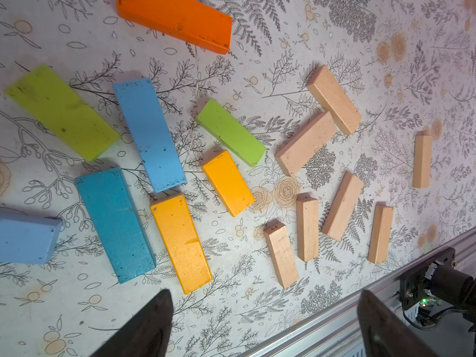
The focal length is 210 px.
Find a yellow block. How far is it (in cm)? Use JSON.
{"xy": [171, 209], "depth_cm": 19.1}
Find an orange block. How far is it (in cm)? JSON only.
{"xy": [152, 5], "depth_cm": 17.0}
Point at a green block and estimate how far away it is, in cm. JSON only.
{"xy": [40, 92], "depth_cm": 14.5}
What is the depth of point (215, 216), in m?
0.227
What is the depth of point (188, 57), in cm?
19.7
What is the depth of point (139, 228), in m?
0.182
